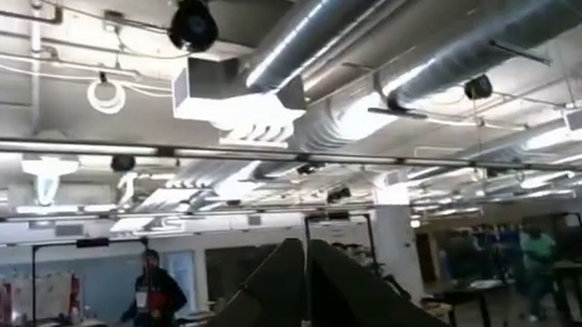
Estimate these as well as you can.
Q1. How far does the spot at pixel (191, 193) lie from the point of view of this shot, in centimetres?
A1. The spot at pixel (191, 193) has a depth from the camera of 450.9 centimetres.

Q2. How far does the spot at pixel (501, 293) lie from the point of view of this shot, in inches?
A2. The camera is separated from the spot at pixel (501, 293) by 173.3 inches.

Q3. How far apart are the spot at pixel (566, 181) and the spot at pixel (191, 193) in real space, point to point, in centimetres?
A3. The actual distance between the spot at pixel (566, 181) and the spot at pixel (191, 193) is close to 441.4 centimetres.

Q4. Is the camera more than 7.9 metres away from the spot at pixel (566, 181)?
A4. no

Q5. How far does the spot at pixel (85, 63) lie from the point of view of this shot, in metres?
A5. Along the camera's viewing axis, the spot at pixel (85, 63) is 2.760 metres out.

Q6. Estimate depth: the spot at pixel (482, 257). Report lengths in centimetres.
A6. Looking through the camera, the spot at pixel (482, 257) is about 453.7 centimetres away.

